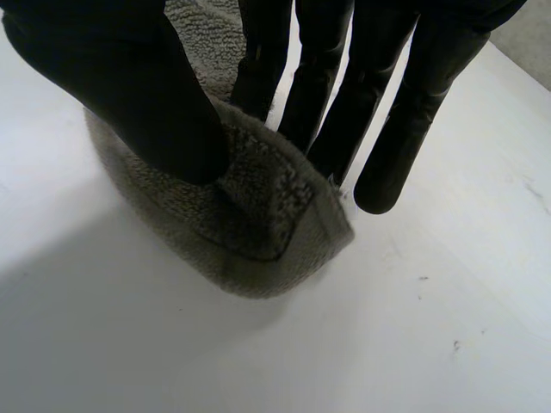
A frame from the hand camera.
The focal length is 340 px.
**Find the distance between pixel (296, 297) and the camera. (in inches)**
5.6 inches.

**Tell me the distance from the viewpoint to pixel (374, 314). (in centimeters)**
15.4 centimeters.

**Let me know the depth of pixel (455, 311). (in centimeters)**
17.7 centimeters.

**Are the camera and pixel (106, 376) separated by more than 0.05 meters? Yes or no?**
Yes.

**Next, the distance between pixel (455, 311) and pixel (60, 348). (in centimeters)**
17.7 centimeters.

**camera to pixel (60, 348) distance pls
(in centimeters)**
10.0 centimeters.

